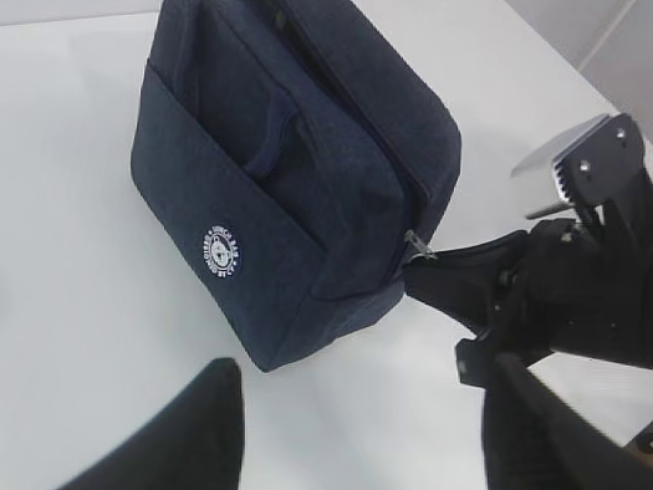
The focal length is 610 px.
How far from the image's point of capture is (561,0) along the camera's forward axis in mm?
1024

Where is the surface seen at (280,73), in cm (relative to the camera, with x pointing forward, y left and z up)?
(31.8, 2.4, 8.9)

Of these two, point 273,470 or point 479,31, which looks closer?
point 273,470

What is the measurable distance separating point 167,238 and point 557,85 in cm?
54.3

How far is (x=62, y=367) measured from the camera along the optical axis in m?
0.383

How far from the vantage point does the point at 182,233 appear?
0.412m

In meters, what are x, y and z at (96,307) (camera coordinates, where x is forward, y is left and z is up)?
(0.412, 0.151, -0.041)

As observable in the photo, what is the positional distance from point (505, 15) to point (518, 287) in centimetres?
64.1

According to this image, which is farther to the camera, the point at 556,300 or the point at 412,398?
the point at 412,398

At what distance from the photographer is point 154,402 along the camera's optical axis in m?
0.388

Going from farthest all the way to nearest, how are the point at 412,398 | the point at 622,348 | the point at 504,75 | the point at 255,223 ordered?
the point at 504,75
the point at 412,398
the point at 255,223
the point at 622,348

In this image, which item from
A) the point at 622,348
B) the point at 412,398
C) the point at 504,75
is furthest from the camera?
the point at 504,75

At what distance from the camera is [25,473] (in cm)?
34.5

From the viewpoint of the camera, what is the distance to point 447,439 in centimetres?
43.3

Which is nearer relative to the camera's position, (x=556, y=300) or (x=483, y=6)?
(x=556, y=300)

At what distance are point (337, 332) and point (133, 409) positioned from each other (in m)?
0.132

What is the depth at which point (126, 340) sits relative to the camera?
15.96 inches

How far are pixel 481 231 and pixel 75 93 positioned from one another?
1.215 ft

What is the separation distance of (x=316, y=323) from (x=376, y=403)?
4.49 inches

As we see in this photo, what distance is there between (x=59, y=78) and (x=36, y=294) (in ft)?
0.669

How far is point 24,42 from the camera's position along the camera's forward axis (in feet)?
1.730

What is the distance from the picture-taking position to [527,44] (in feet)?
2.609

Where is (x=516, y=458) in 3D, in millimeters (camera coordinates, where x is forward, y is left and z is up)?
(97, -30, -34)
